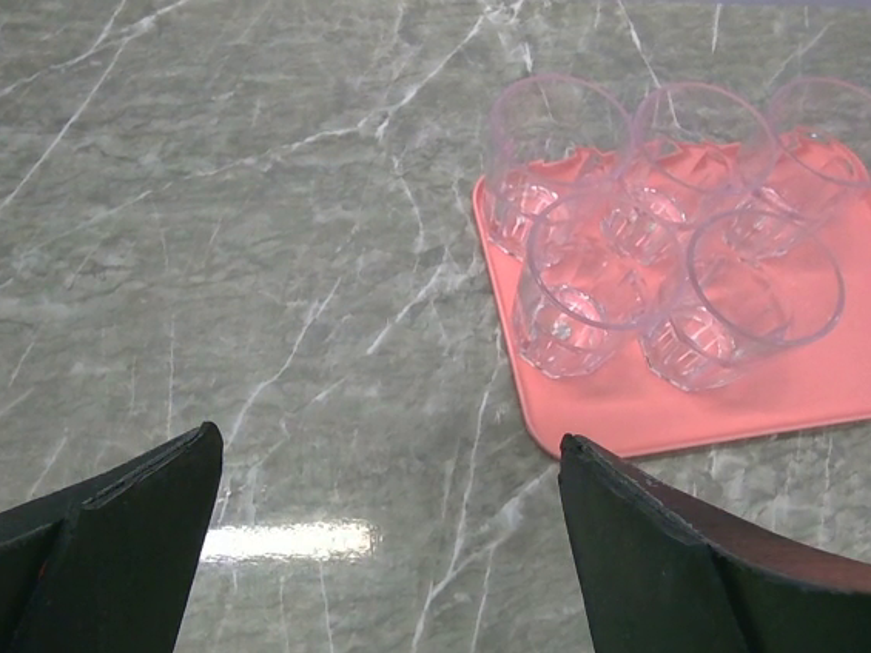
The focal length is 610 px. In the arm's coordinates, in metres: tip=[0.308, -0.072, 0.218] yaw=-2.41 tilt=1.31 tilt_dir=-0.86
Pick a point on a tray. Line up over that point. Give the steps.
Tray: pixel (847, 370)
Spot straight below the gripper: (374, 559)
Gap right in the image ≈ 0.307 m
Gap up in the image ≈ 0.125 m
Image right, in the arm's axes = (cos(yaw), sin(yaw)) = (cos(-2.41), sin(-2.41)) = (-0.744, -0.668)
Image up, in the arm's axes = (-sin(yaw), cos(yaw)) = (0.668, -0.744)
Move = gap right × image right + gap up × image up = 0.307 × (-0.744, -0.668) + 0.125 × (0.668, -0.744) = (-0.145, -0.298) m
Goal = tip + move = (0.308, -0.072) + (-0.145, -0.298) = (0.163, -0.370) m
Length of the move = √((-0.145)² + (-0.298)²) = 0.331 m
Lined up to begin with (within 0.02 m)? 0.331 ≥ 0.02, so no
